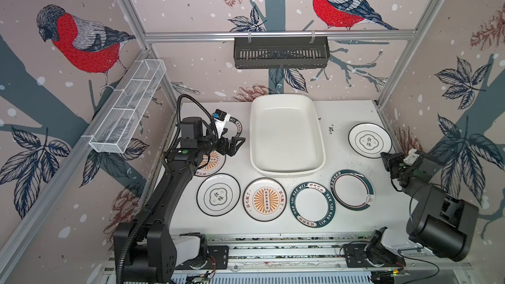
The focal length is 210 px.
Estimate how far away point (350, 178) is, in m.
0.93
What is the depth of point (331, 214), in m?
0.83
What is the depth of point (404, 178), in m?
0.69
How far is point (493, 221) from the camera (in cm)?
63.5
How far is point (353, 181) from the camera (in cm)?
92.3
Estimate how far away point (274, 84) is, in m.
1.19
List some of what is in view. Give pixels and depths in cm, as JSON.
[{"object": "green rim hao wei plate", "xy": [313, 204], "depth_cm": 86.3}, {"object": "white plastic bin", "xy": [287, 140], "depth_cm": 105.8}]
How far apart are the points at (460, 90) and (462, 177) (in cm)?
29.6
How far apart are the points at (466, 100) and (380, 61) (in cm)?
43.7
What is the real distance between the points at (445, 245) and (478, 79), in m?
0.53
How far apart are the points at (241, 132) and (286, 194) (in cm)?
38.4
